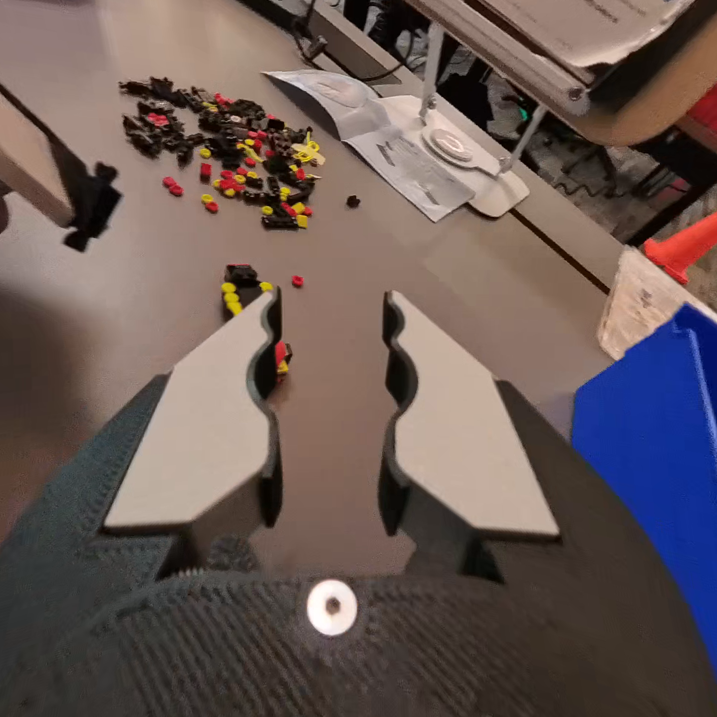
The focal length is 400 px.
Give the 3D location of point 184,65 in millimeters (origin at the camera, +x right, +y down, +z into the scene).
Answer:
(-174, -291, 366)

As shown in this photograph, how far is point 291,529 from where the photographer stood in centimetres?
19.7

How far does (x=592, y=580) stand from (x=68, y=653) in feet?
0.221

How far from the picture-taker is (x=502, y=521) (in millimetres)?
67

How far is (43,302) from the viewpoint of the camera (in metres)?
0.197

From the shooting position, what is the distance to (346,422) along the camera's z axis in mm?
242

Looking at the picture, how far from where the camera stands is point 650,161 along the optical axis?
13.786 ft

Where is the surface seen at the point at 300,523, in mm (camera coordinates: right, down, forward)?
(-30, 78, 201)

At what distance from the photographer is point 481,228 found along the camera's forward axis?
447 mm

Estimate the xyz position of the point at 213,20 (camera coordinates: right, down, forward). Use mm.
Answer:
(-177, -411, 445)

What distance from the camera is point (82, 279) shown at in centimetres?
21.2

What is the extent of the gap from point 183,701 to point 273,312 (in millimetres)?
94

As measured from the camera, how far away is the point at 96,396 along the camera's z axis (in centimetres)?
18.7

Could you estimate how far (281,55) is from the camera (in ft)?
1.555

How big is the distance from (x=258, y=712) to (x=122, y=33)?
0.515 m

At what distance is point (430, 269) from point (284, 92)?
10.60 inches
